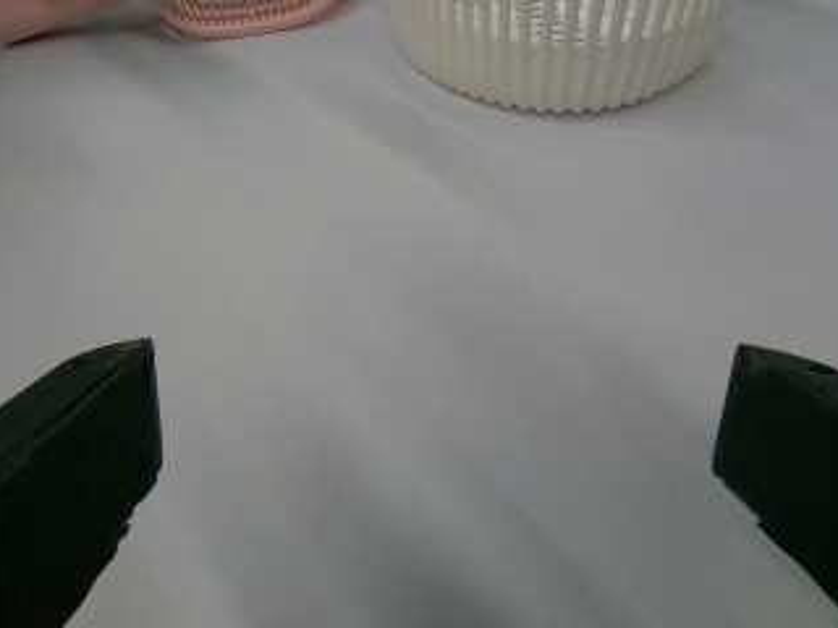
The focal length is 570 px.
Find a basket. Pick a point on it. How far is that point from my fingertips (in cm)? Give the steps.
Where the fingertips would meet: pixel (423, 346), depth ~ 11.2 cm
Basket: pixel (556, 45), depth ~ 20.5 cm
Ahead = object depth - fingertip depth = 20.5 - 11.2 = 9.3 cm
Right of the fingertips ~ 5.5 cm
Down from the fingertips ~ -10.4 cm
Total distance = sqrt(ahead**2 + right**2 + down**2) = sqrt(9.3**2 + 5.5**2 + (-10.4)**2) = 15.0 cm
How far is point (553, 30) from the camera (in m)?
0.201
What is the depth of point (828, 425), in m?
0.069
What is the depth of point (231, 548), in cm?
14.2
